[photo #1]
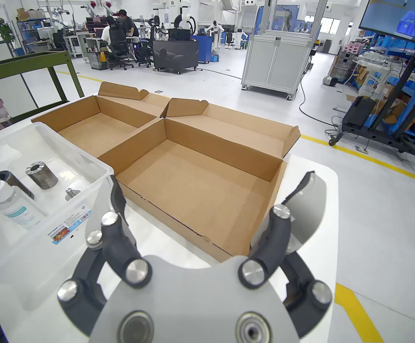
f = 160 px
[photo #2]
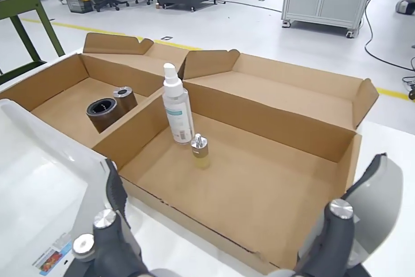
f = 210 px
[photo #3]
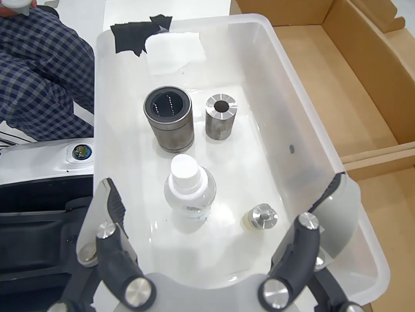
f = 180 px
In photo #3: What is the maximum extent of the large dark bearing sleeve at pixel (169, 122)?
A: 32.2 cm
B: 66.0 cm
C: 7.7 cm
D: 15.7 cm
C: 7.7 cm

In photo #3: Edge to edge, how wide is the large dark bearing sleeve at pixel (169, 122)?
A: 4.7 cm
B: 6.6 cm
A: 4.7 cm

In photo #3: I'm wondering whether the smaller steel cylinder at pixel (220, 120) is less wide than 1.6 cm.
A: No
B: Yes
A: No

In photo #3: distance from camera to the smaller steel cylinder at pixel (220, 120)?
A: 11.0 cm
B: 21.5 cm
B: 21.5 cm

